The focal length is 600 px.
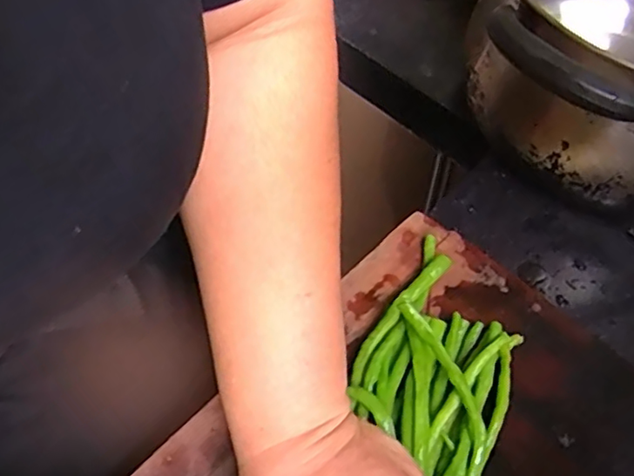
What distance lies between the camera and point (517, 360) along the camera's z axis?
1.108ft

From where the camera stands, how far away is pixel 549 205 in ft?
1.418

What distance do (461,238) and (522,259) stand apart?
5.8 cm

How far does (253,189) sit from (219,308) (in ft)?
0.191

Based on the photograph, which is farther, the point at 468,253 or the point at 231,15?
the point at 468,253

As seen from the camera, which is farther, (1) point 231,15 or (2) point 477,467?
(2) point 477,467

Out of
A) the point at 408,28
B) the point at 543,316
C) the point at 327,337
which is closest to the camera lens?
the point at 327,337

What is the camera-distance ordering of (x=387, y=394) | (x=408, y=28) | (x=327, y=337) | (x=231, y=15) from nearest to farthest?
(x=231, y=15) → (x=327, y=337) → (x=387, y=394) → (x=408, y=28)

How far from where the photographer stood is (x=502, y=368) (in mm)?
328

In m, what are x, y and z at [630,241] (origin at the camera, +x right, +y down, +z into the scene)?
(0.228, 0.002, 0.419)

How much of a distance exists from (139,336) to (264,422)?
0.244 ft

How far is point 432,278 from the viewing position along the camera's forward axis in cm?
35.6

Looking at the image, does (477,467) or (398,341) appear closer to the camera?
(477,467)

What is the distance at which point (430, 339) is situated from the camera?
31.7 cm

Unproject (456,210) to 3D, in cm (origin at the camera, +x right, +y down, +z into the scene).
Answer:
(10.6, -2.1, 44.6)

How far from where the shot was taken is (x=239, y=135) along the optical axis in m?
0.269

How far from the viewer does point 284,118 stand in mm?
269

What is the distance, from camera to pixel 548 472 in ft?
1.024

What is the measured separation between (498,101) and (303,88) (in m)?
0.186

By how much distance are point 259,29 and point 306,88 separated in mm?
32

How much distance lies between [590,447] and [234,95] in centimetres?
25.8

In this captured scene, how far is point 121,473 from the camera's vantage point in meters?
0.323

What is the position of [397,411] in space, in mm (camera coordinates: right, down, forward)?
(43, 91, 315)
